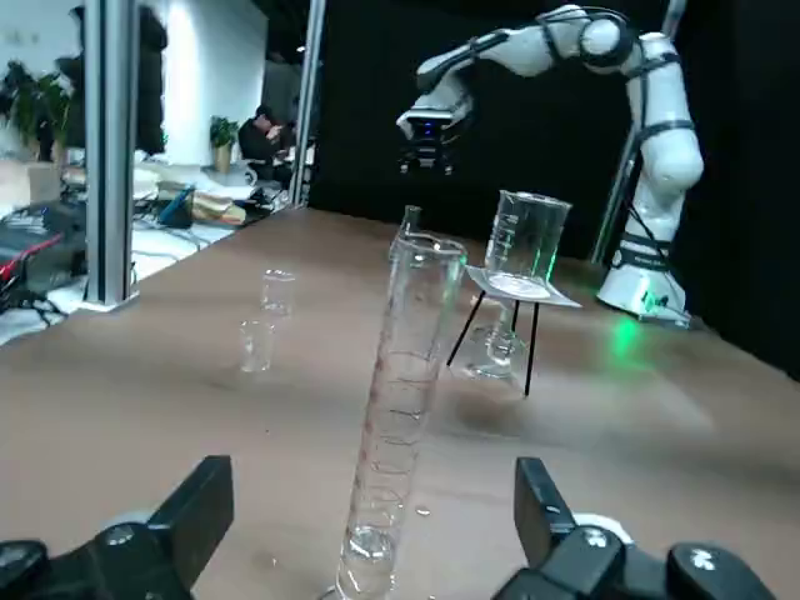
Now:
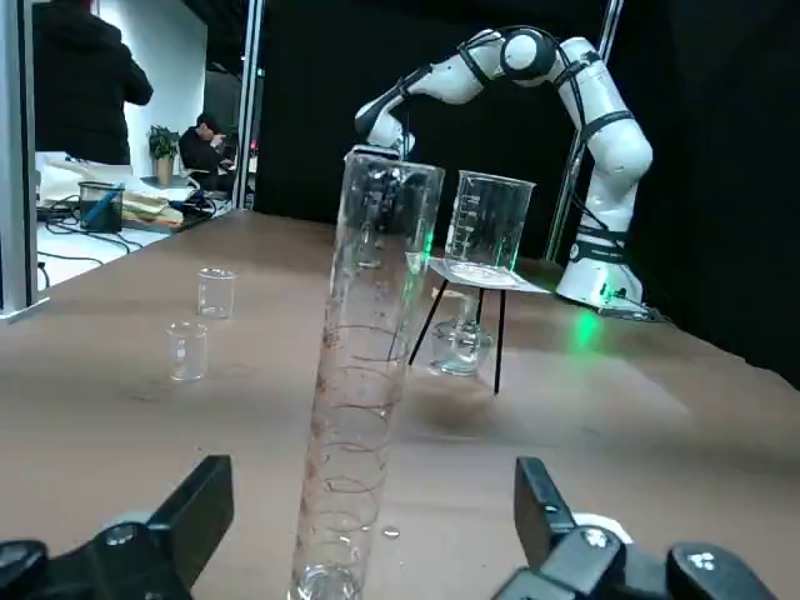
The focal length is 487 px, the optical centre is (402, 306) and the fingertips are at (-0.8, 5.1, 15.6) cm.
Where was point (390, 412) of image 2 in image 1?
[422, 416]
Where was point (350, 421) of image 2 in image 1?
[393, 422]
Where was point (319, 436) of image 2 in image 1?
[370, 432]
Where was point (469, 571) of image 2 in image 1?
[490, 550]
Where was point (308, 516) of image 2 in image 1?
[360, 489]
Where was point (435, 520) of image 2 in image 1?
[462, 504]
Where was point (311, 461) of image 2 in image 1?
[364, 450]
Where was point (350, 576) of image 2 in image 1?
[388, 537]
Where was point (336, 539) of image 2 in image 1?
[379, 508]
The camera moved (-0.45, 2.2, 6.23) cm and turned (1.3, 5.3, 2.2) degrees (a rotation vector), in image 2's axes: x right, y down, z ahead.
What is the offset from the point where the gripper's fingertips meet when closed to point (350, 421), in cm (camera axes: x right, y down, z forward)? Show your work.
Same point in image 1: (393, 422)
Lens distortion: small
Corrected for the turn = (393, 422) rotated by (-1.3, -5.3, -2.2) degrees = (352, 436)
Parallax in y = 436 - 421 = 15 px
Pixels from centre = 436 - 306 = 130 px
Depth = (focal length × move down - pixels from centre × move ahead) / parallax = (487 × 2.2 - 130 × 6.23) / 15 = (1071.4 - 809.9) / 15 = 261.5 / 15 = 17.4 cm
Right of the camera = (x - centre x) × depth / focal length = (350 - 402) × 17.4 / 487 = -1.9 cm
Down from the camera = (y - centre y) × depth / focal length = (421 - 306) × 17.4 / 487 = 4.1 cm
From the fingertips = (right, down, depth) - fingertips = (-1.9, 4.1, 17.4) - (-0.8, 5.1, 15.6) = (-1.1, -1.0, 1.8) cm
Between the fingers? no
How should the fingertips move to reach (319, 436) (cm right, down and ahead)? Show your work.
Same point in image 1: (370, 432)
Lens distortion: small
Corrected for the turn = (370, 432) rotated by (-1.3, -5.3, -2.2) degrees = (329, 447)
Parallax in y = 447 - 436 = 11 px
Pixels from centre = 447 - 306 = 141 px
Depth = (focal length × move down - pixels from centre × move ahead) / parallax = (487 × 2.2 - 141 × 6.23) / 11 = (1071.4 - 878.43) / 11 = 192.97 / 11 = 17.5 cm
Right of the camera = (x - centre x) × depth / focal length = (319 - 402) × 17.5 / 487 = -3.0 cm
Down from the camera = (y - centre y) × depth / focal length = (436 - 306) × 17.5 / 487 = 4.7 cm
From the fingertips = (right, down, depth) - fingertips = (-3.0, 4.7, 17.5) - (-0.8, 5.1, 15.6) = (-2.2, -0.4, 1.9) cm
Between the fingers? no
